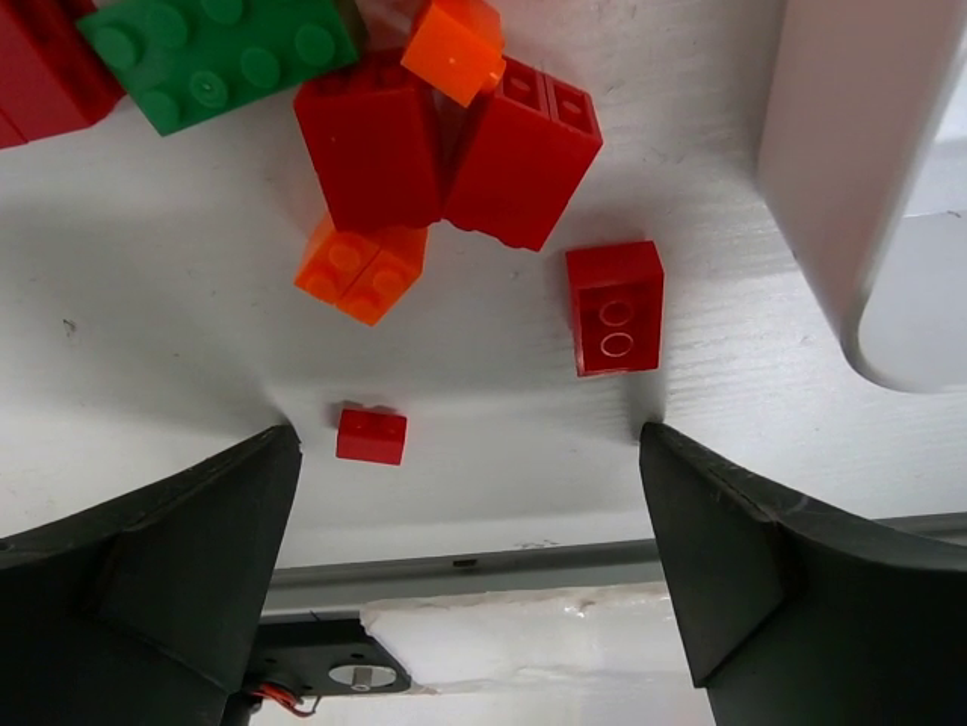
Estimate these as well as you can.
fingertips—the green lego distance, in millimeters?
99
